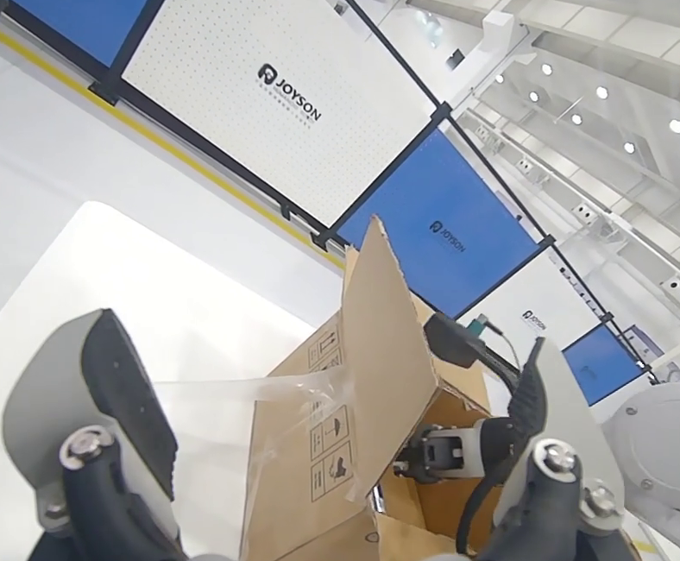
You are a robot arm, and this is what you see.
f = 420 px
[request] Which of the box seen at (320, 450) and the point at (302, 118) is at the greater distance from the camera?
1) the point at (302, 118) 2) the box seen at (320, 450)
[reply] 1
